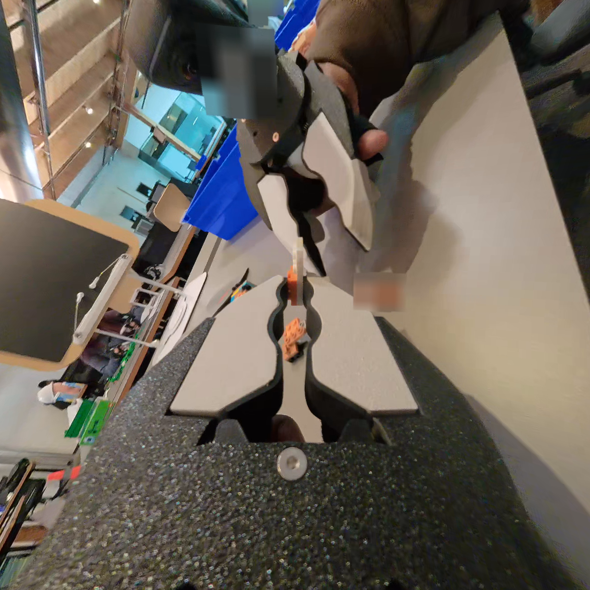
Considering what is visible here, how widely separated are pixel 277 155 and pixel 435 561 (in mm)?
218

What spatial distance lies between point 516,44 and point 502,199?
293 mm

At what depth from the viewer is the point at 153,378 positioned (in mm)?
72

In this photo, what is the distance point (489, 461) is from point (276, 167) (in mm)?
205

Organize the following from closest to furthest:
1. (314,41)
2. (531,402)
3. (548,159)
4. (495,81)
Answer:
(531,402) < (548,159) < (495,81) < (314,41)

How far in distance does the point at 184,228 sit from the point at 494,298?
2.468m

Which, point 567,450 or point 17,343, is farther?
point 17,343

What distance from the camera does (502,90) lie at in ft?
0.579

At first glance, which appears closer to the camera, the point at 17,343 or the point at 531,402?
the point at 531,402

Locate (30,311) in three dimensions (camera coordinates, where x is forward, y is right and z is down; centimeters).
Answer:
(48.3, -51.7, 3.2)

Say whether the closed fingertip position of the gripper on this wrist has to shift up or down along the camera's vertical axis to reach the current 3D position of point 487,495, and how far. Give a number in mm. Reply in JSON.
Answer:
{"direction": "down", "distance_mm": 49}

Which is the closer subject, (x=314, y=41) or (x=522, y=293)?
(x=522, y=293)

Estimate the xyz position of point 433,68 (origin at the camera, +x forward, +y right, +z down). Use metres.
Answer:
(0.252, 0.141, -0.230)

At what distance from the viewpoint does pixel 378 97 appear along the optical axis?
0.773 feet

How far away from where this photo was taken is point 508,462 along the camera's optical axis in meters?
0.097

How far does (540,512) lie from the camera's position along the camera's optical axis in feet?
0.283

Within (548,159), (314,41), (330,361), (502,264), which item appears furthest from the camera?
(314,41)

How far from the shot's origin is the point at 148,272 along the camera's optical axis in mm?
2091

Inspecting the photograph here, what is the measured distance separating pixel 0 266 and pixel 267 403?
713mm

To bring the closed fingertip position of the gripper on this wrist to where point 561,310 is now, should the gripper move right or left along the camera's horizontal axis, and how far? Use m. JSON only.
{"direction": "right", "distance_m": 0.113}

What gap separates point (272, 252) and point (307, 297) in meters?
0.255

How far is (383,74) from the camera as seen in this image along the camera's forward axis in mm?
222

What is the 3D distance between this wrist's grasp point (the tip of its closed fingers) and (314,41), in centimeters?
22.6

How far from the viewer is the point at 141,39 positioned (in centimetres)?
12.5

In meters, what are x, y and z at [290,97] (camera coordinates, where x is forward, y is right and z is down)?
(0.168, -0.003, -0.134)

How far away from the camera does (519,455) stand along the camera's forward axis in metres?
0.096

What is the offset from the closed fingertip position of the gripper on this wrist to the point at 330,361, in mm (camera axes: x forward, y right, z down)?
(-67, 12, 30)
